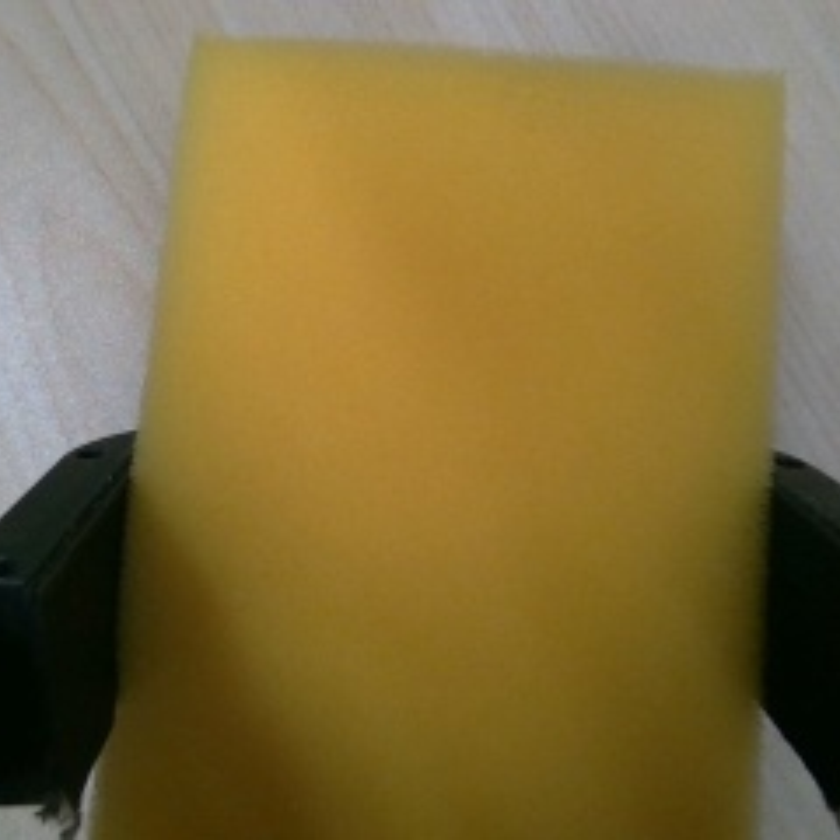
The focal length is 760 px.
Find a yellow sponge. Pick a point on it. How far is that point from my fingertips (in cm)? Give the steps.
Where the fingertips would meet: pixel (408, 464), depth ≈ 11.2 cm
Yellow sponge: pixel (449, 470), depth ≈ 8.0 cm
Forward = object depth − fingertip depth = 8.0 − 11.2 = -3.2 cm
Right of the fingertips ≈ 0.2 cm
Down from the fingertips ≈ -0.1 cm
Total distance = √(forward² + right² + down²) = √((-3.2)² + 0.2² + (-0.1)²) = 3.2 cm
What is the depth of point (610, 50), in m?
0.119
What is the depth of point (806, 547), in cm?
7.5
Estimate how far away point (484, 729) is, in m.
0.078
